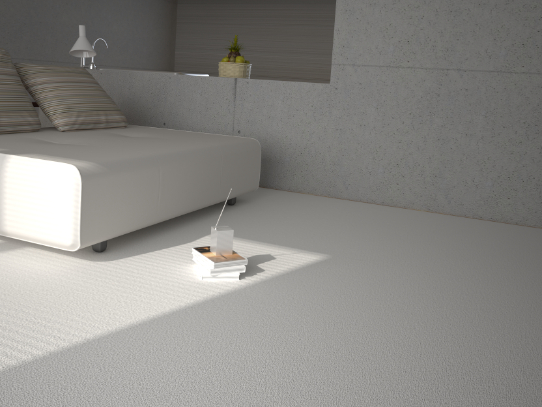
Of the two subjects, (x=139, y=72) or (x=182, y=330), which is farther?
(x=139, y=72)

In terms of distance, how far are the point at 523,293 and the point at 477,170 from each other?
1831 millimetres

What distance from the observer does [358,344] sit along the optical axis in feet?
7.57

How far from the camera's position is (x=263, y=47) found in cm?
959

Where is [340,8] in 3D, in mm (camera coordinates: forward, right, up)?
(4891, 607, 1693)

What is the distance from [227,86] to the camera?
5451mm

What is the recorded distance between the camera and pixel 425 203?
16.0 feet

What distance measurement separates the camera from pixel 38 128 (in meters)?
4.16

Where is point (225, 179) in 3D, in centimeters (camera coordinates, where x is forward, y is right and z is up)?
(423, -33, 18)

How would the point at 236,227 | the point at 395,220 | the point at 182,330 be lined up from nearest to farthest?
the point at 182,330
the point at 236,227
the point at 395,220

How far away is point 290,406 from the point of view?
1851 millimetres

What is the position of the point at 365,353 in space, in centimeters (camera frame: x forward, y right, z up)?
(224, 35, -56)

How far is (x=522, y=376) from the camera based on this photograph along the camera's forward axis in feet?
7.06

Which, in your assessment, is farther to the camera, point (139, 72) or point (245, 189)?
point (139, 72)

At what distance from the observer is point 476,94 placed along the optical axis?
4.57 meters

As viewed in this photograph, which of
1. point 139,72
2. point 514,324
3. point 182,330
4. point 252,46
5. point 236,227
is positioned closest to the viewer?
point 182,330

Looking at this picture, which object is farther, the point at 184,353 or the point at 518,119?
the point at 518,119

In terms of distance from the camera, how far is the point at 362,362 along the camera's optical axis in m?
2.16

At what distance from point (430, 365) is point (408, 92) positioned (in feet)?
10.1

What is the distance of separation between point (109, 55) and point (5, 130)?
5.19 metres

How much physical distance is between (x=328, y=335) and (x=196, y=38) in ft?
28.2

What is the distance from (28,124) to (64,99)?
41cm

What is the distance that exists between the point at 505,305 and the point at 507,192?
2.01 m
